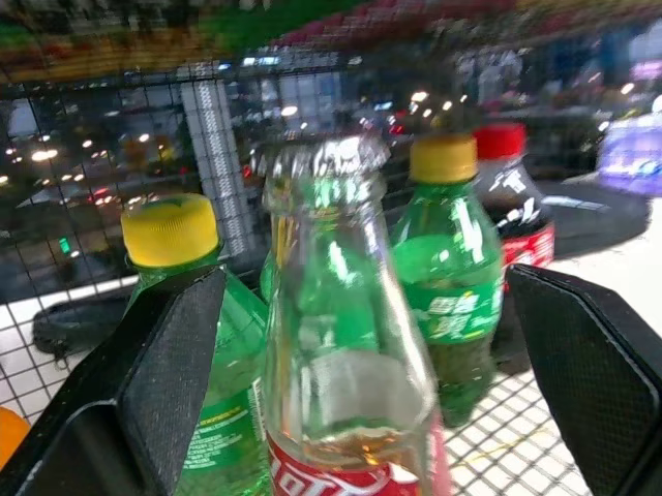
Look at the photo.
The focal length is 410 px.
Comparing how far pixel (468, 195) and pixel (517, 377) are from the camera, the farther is pixel (517, 377).
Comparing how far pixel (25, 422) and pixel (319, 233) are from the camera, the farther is pixel (25, 422).
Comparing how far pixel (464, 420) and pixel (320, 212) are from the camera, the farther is pixel (464, 420).
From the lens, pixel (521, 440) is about 0.23 metres away.
